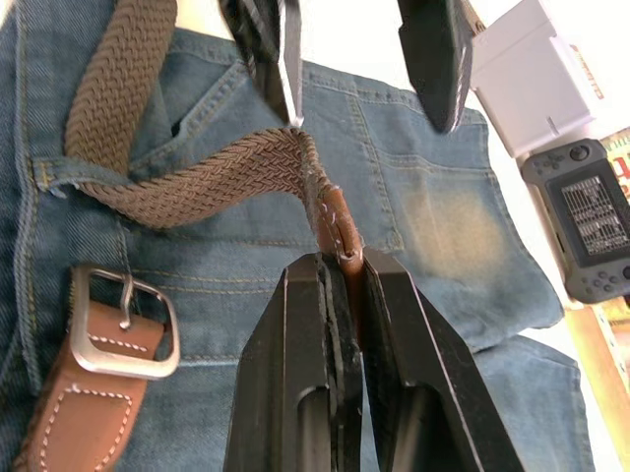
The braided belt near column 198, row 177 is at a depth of 15 centimetres.
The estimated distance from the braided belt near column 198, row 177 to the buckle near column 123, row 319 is 6 centimetres.
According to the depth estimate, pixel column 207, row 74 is 24 centimetres from the camera.
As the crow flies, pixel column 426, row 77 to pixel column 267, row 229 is 12 centimetres.
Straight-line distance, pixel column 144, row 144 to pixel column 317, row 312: 16 centimetres.
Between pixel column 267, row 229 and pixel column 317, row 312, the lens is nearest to pixel column 317, row 312.
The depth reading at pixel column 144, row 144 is 19 centimetres.
